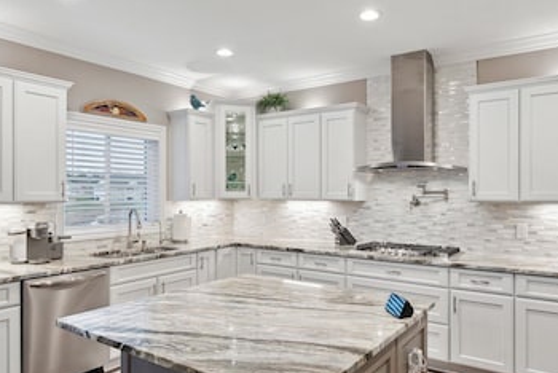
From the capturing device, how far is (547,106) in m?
3.48

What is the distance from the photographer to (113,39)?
3.93m

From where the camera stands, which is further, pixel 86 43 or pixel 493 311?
pixel 86 43

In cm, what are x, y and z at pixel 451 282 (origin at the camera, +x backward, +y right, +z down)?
(-351, 140, 79)

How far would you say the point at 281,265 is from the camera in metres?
4.61

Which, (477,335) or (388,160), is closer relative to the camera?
(477,335)

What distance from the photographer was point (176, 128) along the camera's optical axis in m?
5.03

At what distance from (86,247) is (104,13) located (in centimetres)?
213

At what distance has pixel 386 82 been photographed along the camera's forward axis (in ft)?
15.5

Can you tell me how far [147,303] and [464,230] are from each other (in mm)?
3119

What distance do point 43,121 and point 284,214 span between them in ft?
9.25

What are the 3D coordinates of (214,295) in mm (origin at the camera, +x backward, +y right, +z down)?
(-2296, -336, 577)

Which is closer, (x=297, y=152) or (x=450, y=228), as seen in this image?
(x=450, y=228)

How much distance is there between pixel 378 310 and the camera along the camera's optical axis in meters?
2.00

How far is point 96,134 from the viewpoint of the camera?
14.3 feet

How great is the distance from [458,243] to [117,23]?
140 inches

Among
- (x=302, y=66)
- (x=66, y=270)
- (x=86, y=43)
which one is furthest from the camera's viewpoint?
(x=302, y=66)

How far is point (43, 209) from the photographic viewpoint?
3.85 metres

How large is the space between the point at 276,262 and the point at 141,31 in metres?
2.52

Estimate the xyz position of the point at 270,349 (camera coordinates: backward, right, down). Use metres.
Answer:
(-1.52, -0.03, 0.58)

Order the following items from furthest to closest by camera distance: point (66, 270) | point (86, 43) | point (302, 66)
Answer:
point (302, 66), point (86, 43), point (66, 270)

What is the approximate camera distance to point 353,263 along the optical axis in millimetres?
4073

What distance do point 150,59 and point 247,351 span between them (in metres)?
3.73
